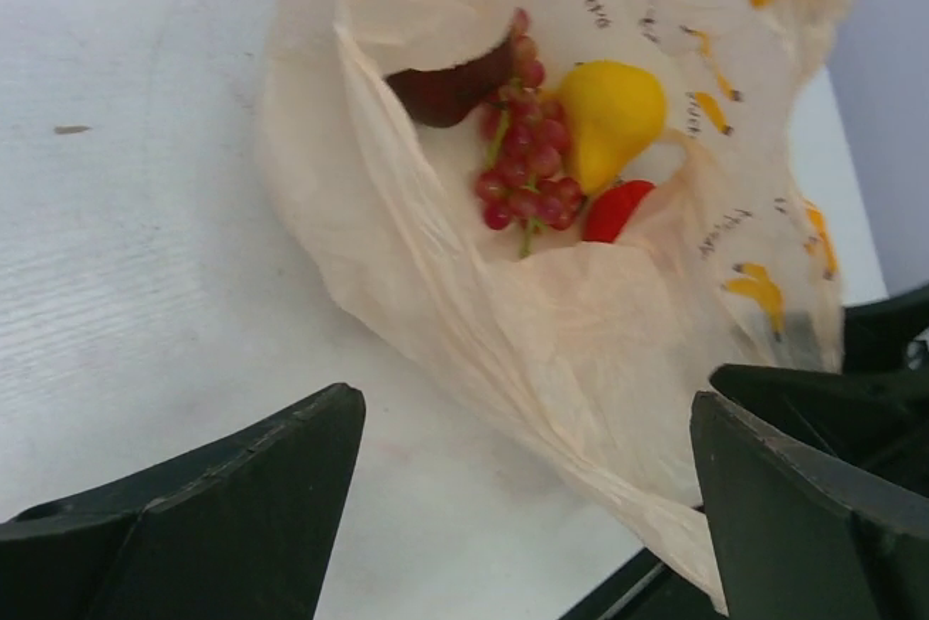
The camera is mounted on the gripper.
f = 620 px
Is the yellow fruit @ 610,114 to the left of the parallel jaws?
no
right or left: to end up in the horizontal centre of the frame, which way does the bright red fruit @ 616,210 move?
left
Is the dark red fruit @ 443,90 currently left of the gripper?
yes
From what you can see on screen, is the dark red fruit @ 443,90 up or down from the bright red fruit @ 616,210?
up
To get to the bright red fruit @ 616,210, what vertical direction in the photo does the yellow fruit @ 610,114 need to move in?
down
